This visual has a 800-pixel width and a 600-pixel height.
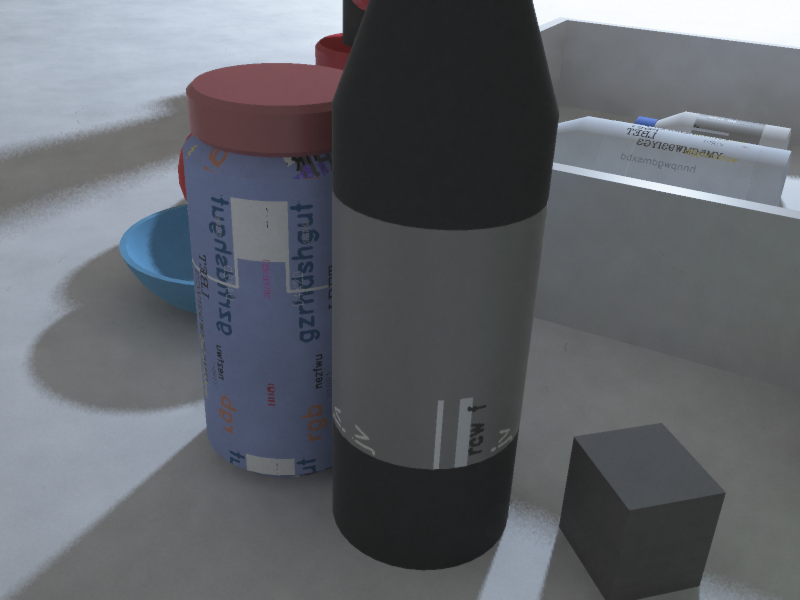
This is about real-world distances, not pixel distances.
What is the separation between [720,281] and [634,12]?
97.6 centimetres

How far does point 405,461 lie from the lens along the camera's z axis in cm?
24.4

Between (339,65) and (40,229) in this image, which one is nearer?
(40,229)

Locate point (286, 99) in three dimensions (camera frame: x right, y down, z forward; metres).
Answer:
(-0.032, -0.057, 0.241)

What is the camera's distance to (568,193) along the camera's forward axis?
375 millimetres

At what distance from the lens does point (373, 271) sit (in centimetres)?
22.1

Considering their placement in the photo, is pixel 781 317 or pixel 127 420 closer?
pixel 127 420

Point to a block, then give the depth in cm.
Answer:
[639, 512], 23.8 cm

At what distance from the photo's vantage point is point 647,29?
687 millimetres

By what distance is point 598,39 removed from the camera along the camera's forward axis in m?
0.706

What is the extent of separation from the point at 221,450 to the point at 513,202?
0.147 metres

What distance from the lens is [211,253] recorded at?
259 mm

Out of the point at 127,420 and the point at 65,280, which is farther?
the point at 65,280

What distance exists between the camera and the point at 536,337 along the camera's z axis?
15.46 inches

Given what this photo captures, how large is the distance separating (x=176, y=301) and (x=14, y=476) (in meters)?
0.107

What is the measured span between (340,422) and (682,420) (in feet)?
0.509

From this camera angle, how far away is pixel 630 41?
695 mm

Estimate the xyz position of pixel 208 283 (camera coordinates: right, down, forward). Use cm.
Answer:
(-6.0, -0.5, 26.6)
